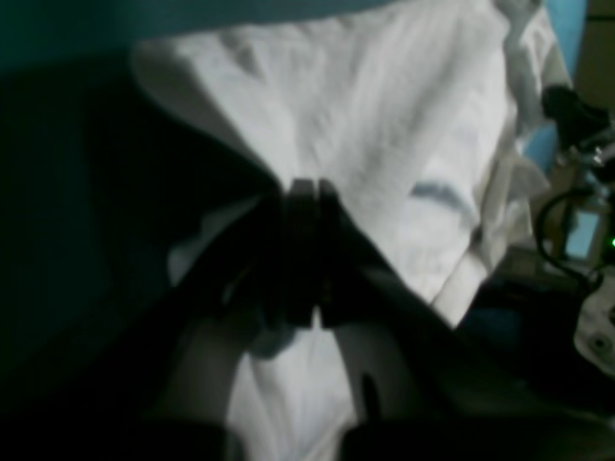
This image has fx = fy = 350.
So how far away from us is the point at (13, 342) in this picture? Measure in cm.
Roughly 9.5 cm.

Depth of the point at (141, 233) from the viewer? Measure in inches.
Around 4.6 in.

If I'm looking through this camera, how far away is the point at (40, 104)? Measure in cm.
Roughly 9.0 cm from the viewpoint.

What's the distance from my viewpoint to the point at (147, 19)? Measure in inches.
4.2 in from the camera.

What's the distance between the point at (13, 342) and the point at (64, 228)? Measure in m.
I get 0.035 m.

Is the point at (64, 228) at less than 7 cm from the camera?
No.

